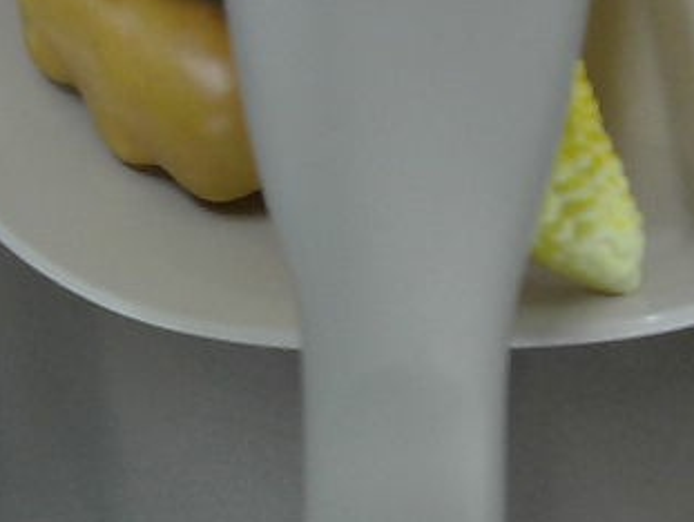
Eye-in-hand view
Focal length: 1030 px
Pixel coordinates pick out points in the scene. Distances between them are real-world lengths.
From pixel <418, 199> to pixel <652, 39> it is 8.3 cm.
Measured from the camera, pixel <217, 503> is 27.0 cm away.
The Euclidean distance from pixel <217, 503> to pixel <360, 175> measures 17.3 cm.
